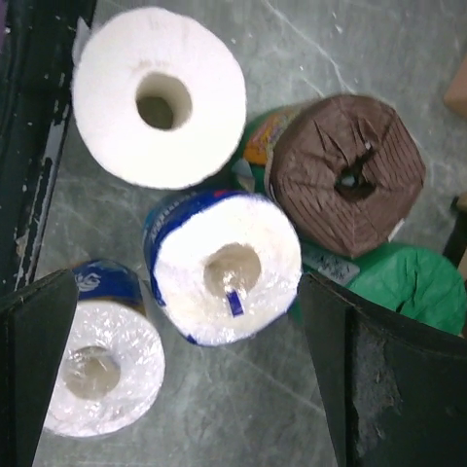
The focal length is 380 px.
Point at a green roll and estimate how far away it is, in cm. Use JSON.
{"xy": [407, 279], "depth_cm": 28.3}
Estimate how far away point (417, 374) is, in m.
0.07
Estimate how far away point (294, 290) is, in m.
0.27
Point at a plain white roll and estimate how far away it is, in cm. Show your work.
Pixel: (152, 53)
Opposite edges: (74, 71), (242, 127)
Size in pixels = √((242 - 74)² + (127 - 71)²) = 177 px
Real size ≈ 10.8 cm
Depth = focal length · real size / size in pixels = 380 · 10.8 / 177 = 23.2 cm
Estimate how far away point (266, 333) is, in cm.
40.3
